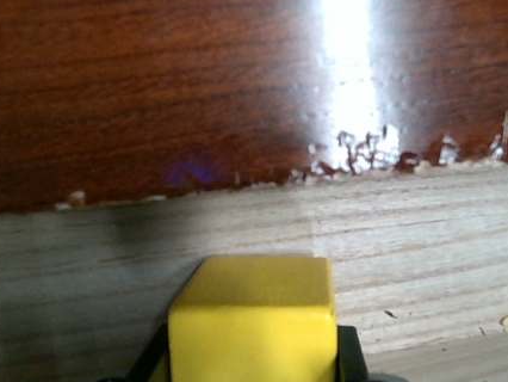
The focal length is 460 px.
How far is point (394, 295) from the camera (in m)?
0.198
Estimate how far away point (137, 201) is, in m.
0.091
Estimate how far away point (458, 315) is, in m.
0.204
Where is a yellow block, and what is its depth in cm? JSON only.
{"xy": [252, 319], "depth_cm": 13.2}
